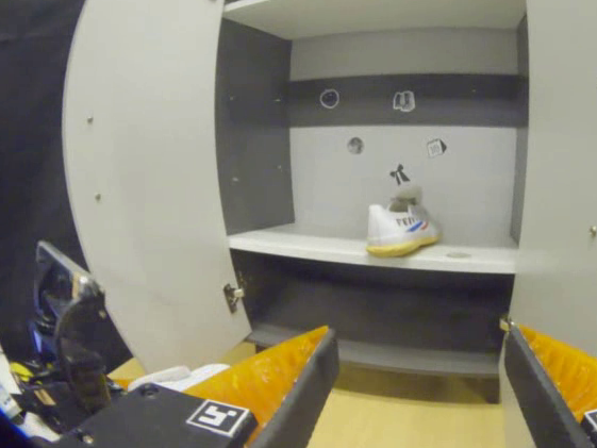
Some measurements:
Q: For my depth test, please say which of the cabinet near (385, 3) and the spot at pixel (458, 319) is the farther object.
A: the spot at pixel (458, 319)
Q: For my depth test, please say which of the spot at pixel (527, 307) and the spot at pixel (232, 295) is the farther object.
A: the spot at pixel (232, 295)
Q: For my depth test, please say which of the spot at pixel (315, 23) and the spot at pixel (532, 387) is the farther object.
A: the spot at pixel (315, 23)
